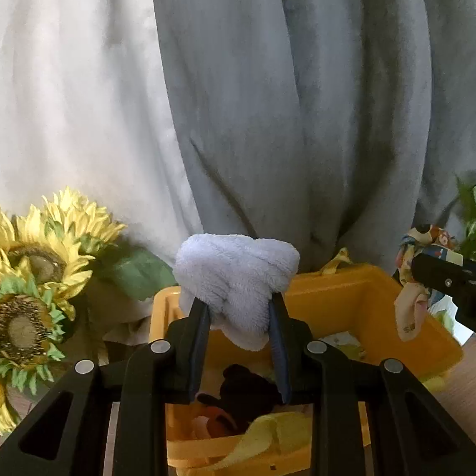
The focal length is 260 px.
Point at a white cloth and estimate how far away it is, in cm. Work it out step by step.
Pixel: (235, 273)
Edges: (176, 258), (270, 298)
Size in the image = √((270 - 176)² + (298 - 258)²) = 102 px
True size ≈ 4.8 cm
Distance = focal length · true size / size in the image = 260 · 4.8 / 102 = 12.2 cm
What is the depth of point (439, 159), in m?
0.300
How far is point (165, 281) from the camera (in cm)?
28.6
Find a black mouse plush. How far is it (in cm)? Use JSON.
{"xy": [249, 395], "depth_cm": 23.5}
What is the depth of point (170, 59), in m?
0.259
